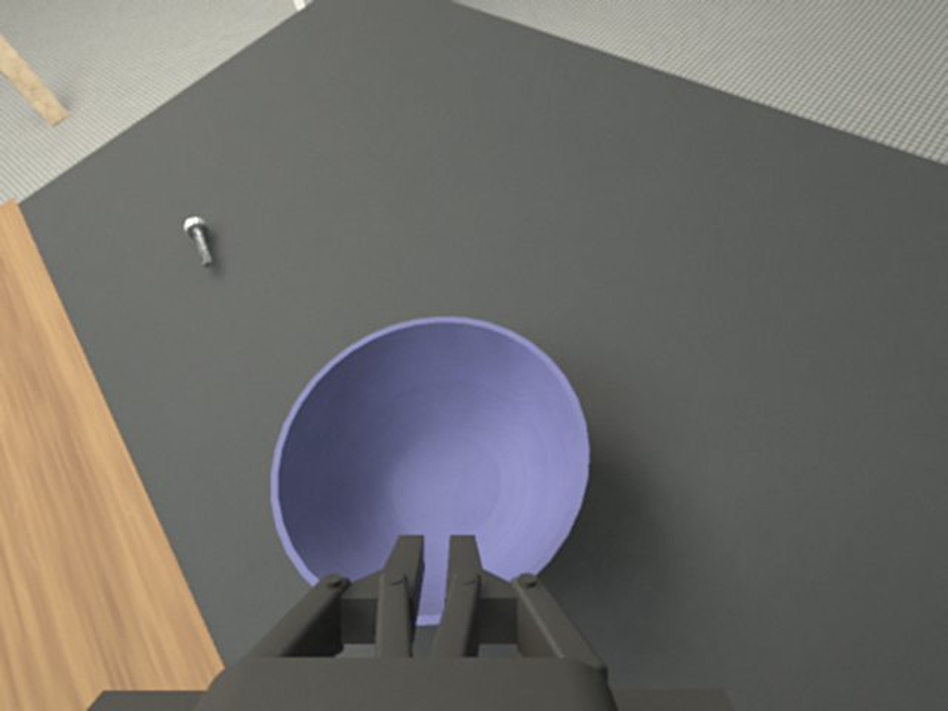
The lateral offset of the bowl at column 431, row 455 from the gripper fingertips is 1 cm left.
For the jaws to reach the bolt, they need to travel 17 cm left, 10 cm up and 24 cm forward.
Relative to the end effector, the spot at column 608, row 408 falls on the right.
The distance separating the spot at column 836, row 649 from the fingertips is 17 cm.
